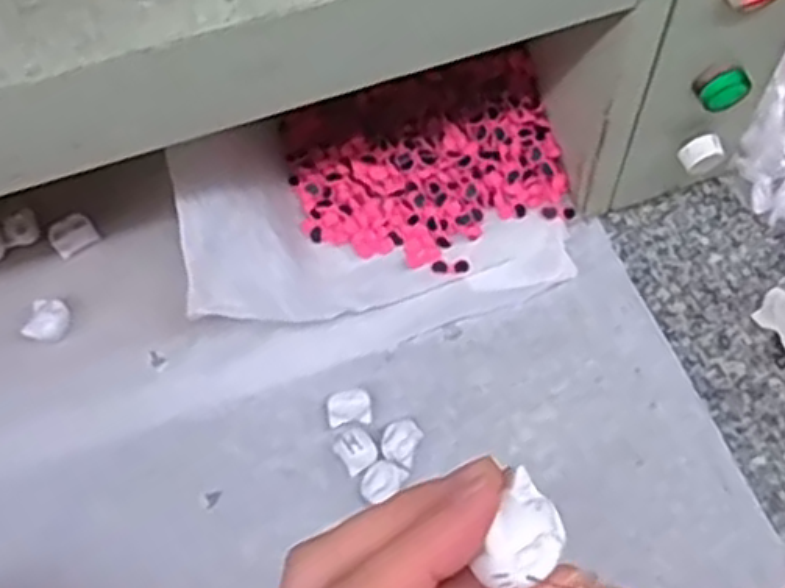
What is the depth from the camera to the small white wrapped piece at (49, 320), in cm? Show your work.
Edge pixels: (21, 327), (71, 327)
Real size across the line of sight ≈ 3.0 cm
Size in pixels = 71 − 21 = 50 px
Focal length ≈ 970 px
Distance = focal length × real size ÷ size in pixels = 970 × 3.0 ÷ 50 = 58.2 cm
